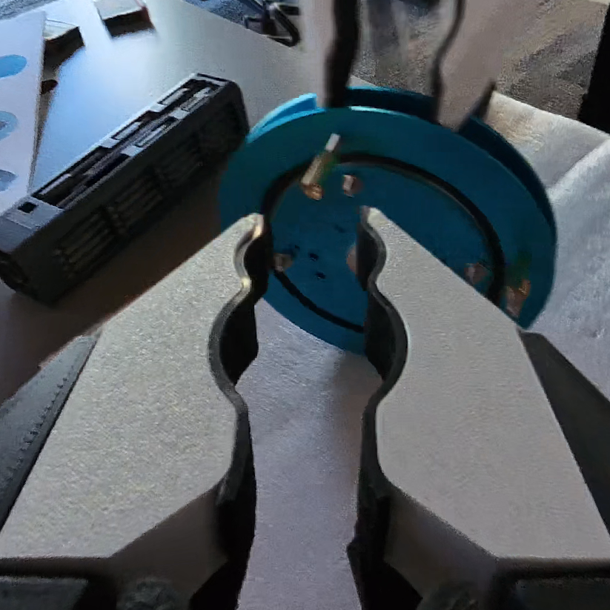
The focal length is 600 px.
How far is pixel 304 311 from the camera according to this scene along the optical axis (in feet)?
0.791

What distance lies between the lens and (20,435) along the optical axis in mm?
80

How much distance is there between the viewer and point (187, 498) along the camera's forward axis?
7.2 cm

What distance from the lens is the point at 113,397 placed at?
0.280 ft
